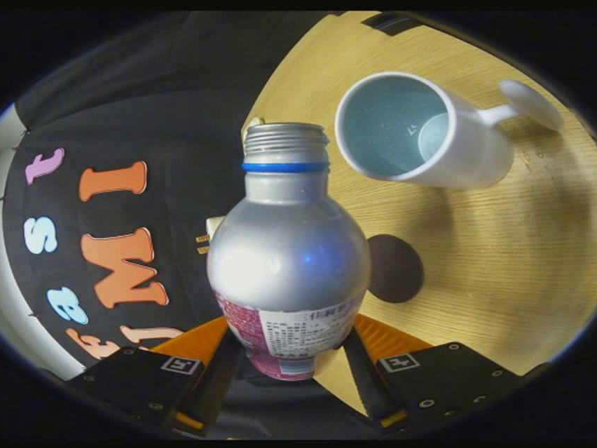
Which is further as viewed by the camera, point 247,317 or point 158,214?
point 158,214

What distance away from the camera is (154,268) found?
59.7 centimetres

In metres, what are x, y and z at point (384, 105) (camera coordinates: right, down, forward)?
(0.053, -0.083, 0.116)

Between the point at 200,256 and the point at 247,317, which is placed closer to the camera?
the point at 247,317

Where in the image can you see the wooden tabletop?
(516,254)

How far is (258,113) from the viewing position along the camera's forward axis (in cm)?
45.9

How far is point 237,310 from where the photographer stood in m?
0.080

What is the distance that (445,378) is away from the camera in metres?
0.050

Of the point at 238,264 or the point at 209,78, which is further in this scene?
the point at 209,78

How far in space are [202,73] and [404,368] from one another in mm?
915

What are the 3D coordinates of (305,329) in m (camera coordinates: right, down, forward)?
(0.003, 0.047, 0.081)

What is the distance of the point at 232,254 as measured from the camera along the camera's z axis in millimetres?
76

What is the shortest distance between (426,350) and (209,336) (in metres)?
0.105

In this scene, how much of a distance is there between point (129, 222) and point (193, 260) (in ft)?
0.802

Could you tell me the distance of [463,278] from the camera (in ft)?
0.470

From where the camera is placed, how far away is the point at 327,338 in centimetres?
9.0

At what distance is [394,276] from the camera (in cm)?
21.3

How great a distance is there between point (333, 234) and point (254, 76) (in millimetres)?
829
